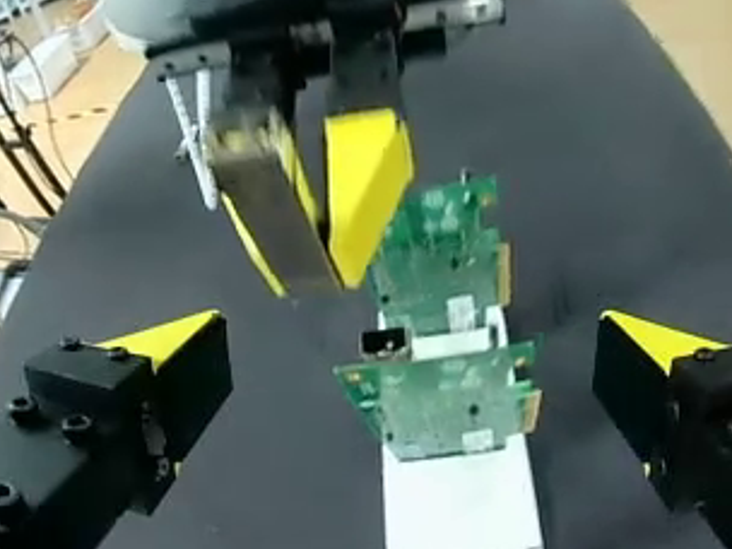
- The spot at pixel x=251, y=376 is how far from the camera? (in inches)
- Around 13.4 inches.
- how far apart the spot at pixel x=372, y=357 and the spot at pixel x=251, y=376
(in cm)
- Around 20.0 centimetres.
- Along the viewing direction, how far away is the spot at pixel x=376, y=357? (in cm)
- Around 16.2 centimetres.
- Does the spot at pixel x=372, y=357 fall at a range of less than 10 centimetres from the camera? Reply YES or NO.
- NO.
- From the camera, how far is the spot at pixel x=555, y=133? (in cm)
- Around 40.8 centimetres.
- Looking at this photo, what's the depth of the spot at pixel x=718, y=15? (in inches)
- Around 61.4 inches.
